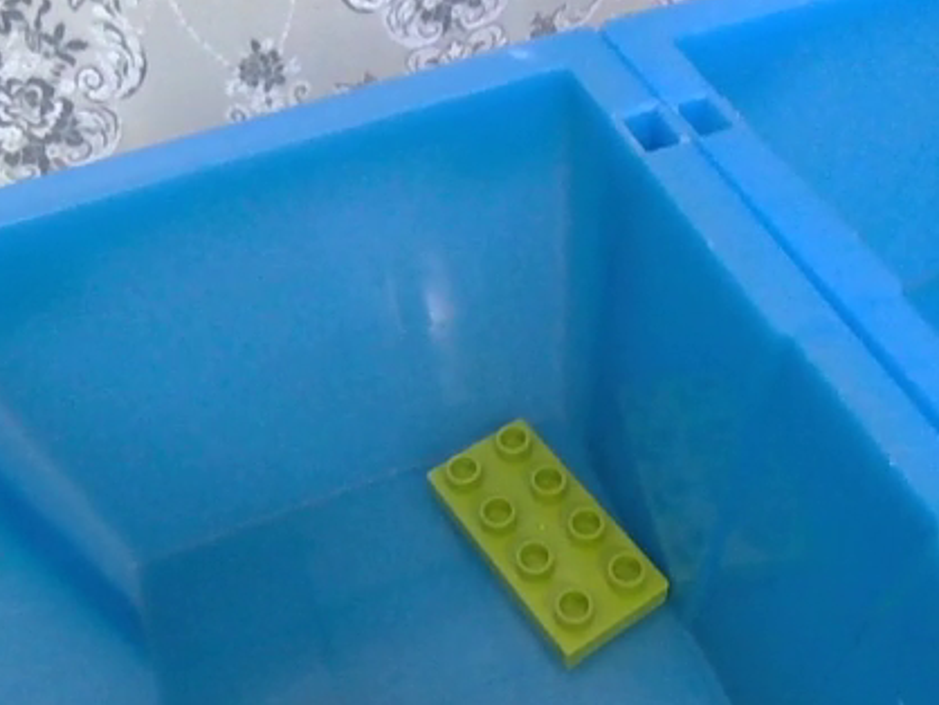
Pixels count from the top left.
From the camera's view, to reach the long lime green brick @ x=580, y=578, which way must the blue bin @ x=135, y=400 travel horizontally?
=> right
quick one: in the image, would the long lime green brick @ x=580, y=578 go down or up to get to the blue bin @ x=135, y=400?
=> up
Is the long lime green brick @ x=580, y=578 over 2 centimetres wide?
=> yes
